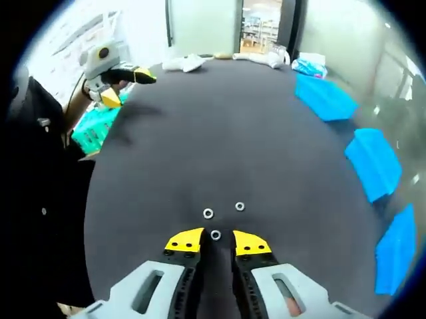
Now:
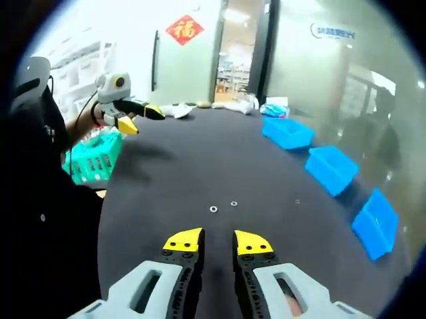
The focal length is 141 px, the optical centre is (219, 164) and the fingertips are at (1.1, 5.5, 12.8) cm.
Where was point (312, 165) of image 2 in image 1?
[354, 152]
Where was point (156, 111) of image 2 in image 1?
[146, 74]
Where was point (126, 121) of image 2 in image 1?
[108, 95]
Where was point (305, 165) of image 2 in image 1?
[346, 149]
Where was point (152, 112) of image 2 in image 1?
[143, 76]
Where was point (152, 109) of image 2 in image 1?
[142, 73]
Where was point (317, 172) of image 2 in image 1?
[358, 163]
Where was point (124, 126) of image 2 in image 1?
[107, 100]
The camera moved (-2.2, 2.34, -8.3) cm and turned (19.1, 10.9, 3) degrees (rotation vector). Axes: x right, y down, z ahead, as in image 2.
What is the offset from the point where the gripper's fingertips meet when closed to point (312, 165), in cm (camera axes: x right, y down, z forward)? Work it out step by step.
Same point in image 1: (354, 152)
Lens distortion: too large to triangulate
Depth by eye ≈ 27.6 cm
Right of the camera ≈ 21.5 cm
Down from the camera ≈ 0.3 cm
Offset = (right, down, depth) - fingertips = (21.5, 0.3, 27.6) - (1.1, 5.5, 12.8) = (20.4, -5.2, 14.8) cm
Would the fingertips close on that exact spot? no
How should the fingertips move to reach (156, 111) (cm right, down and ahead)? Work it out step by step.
Same point in image 1: (146, 74)
Lens distortion: too large to triangulate
Depth by eye ≈ 26.3 cm
Right of the camera ≈ -13.5 cm
Down from the camera ≈ -11.3 cm
Offset = (right, down, depth) - fingertips = (-13.5, -11.3, 26.3) - (1.1, 5.5, 12.8) = (-14.6, -16.8, 13.5) cm
Would the fingertips close on that exact spot? no
